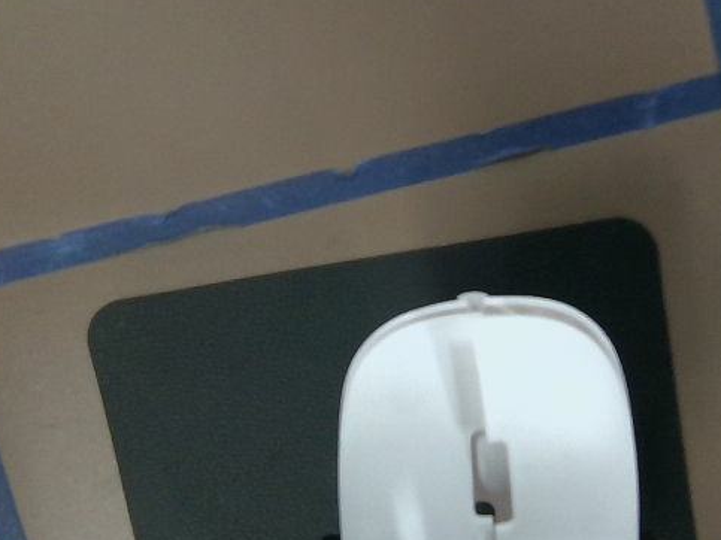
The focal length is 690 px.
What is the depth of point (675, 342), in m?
0.196
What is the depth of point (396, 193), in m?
0.193
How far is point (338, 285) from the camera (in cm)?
19.5
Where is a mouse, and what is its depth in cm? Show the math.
Position in the image: (487, 476)
Opposite edges: (339, 484), (636, 484)
Apparent size = 636 − 339 = 297 px
True size ≈ 5.9 cm
Depth = focal length × true size / apparent size = 690 × 5.9 / 297 = 13.7 cm
